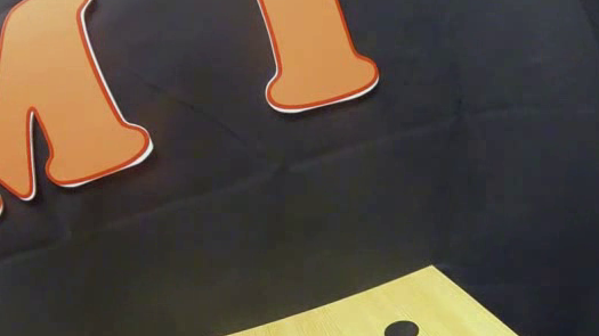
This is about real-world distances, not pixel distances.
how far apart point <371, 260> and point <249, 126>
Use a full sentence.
The segment joining point <371, 260> and point <249, 126> has a length of 0.338 m.

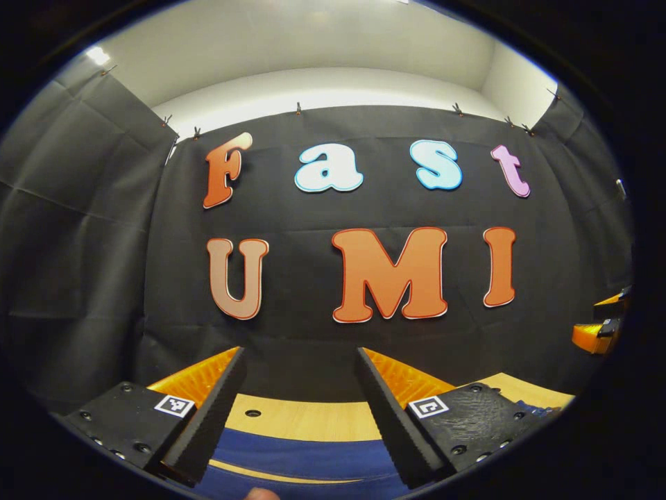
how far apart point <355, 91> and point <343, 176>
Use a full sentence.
The segment joining point <355, 91> and point <343, 176> has a length of 0.633 m.

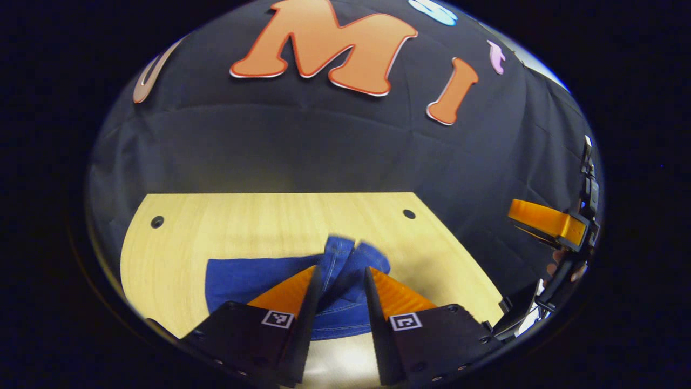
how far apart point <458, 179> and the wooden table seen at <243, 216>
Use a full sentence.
The segment joining point <458, 179> and the wooden table seen at <243, 216> has a length of 0.964 m.

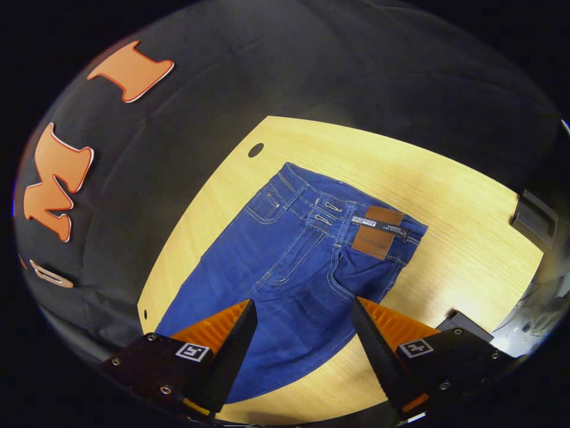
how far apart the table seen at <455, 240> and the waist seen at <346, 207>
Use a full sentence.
The segment joining the table seen at <455, 240> and the waist seen at <346, 207> has a length of 0.141 m.

